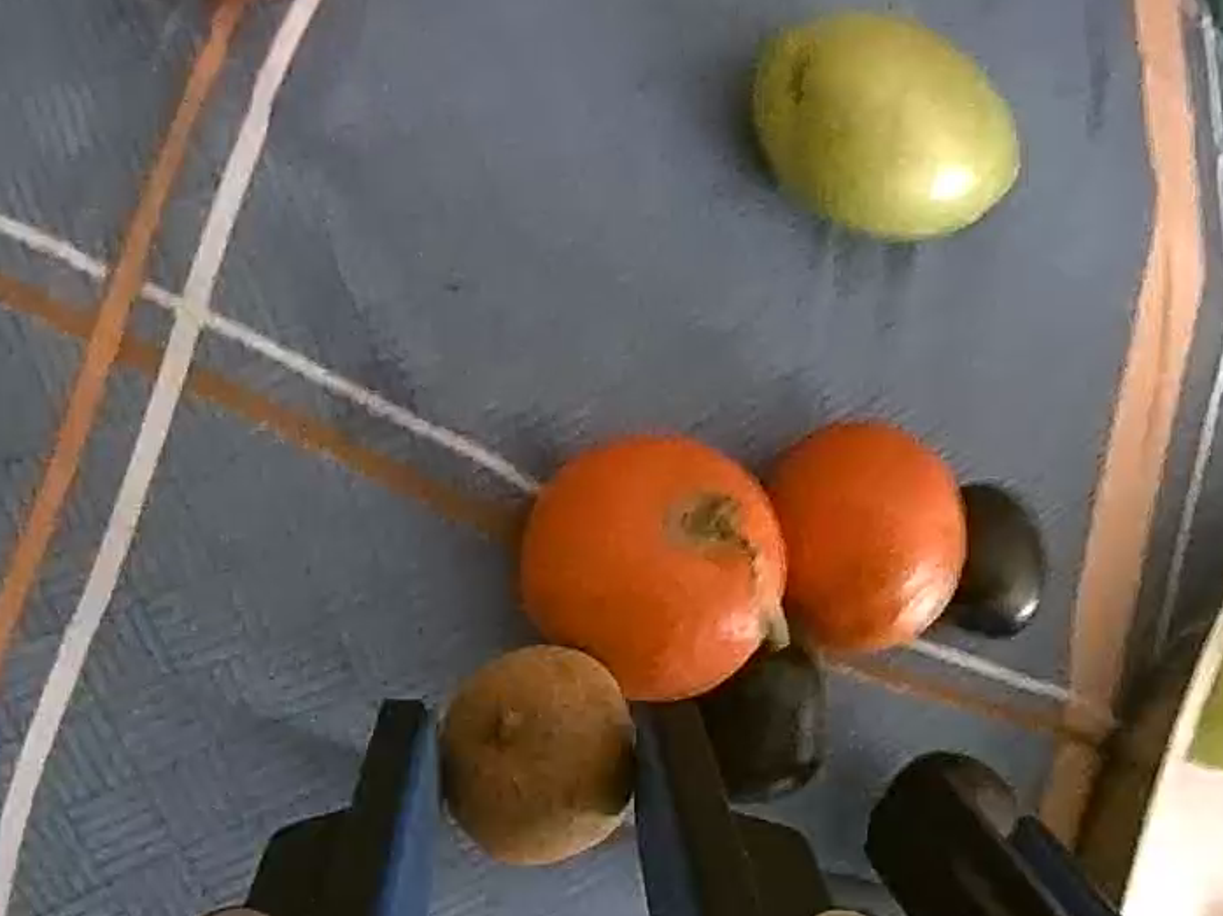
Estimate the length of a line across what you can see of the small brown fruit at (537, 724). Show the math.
Real size ≈ 2.7 cm
Endpoints: (537, 645), (537, 866)
Apparent size = 866 - 645 = 221 px
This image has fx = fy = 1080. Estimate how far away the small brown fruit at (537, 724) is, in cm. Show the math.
Depth = focal length · real size / apparent size = 1080 · 2.7 / 221 = 13.2 cm
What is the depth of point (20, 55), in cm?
12.4
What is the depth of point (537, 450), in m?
0.15
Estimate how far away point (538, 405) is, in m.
0.15
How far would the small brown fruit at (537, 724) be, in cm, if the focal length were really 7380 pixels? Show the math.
Depth = focal length · real size / apparent size = 7380 · 2.7 / 221 = 90.2 cm
